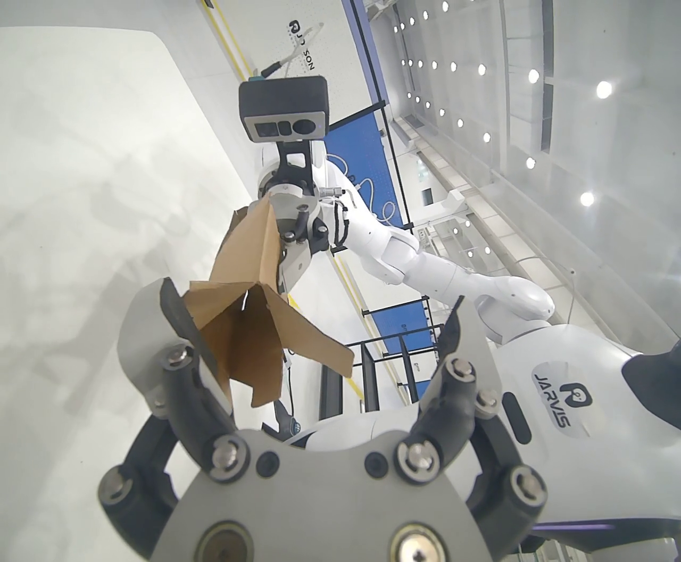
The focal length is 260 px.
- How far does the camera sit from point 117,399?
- Roughly 24 cm.
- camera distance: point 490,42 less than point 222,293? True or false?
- False.
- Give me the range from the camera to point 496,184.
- Roughly 487 cm.
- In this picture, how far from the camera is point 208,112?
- Roughly 168 cm.
